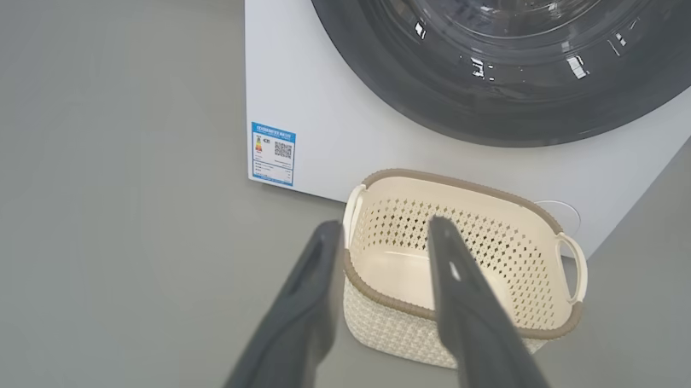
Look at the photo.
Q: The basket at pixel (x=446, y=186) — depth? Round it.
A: 55 centimeters
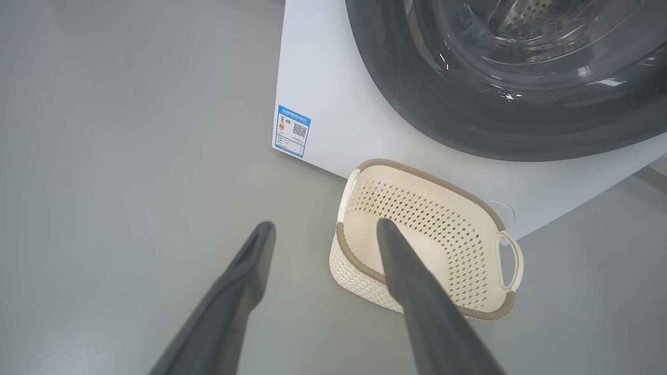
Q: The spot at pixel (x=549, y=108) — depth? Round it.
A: 30 centimeters
